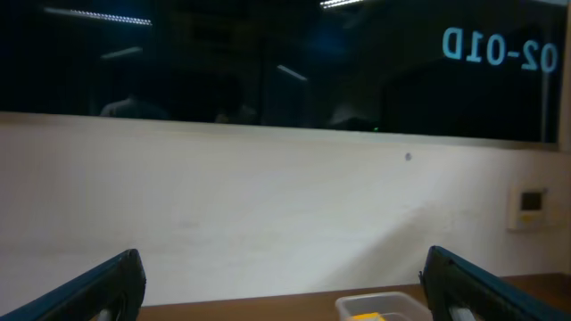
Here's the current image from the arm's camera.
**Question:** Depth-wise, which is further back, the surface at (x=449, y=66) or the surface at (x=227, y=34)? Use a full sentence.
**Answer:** For the surface at (x=449, y=66) versus the surface at (x=227, y=34), the deeper object is the surface at (x=449, y=66).

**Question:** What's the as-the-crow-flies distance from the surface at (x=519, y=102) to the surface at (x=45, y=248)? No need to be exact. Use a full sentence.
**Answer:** The distance separating the surface at (x=519, y=102) and the surface at (x=45, y=248) is roughly 129 cm.

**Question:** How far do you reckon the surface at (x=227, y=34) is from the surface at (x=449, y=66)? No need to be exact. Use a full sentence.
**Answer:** As the crow flies, the surface at (x=227, y=34) to the surface at (x=449, y=66) is 62 cm.

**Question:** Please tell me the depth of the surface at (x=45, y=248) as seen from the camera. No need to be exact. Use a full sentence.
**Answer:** The range from the camera to the surface at (x=45, y=248) is 56 cm.

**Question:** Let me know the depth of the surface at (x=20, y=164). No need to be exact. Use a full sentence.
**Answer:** The surface at (x=20, y=164) sits 55 cm from the camera.

